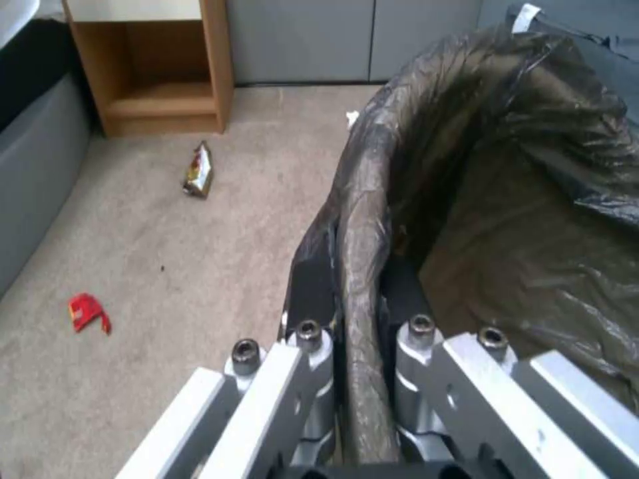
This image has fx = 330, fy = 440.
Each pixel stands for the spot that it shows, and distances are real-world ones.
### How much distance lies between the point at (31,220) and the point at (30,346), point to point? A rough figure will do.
Straight line: 26 centimetres.

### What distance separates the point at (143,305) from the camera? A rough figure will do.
Around 70 centimetres.

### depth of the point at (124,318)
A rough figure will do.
The point at (124,318) sits about 68 centimetres away.

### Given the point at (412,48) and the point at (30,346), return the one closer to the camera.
The point at (30,346), by the look of it.

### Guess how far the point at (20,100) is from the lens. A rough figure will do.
76 centimetres or so.

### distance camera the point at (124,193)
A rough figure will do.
Roughly 93 centimetres.

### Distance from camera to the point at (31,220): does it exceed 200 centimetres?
no

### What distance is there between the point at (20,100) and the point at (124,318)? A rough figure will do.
That's roughly 48 centimetres.

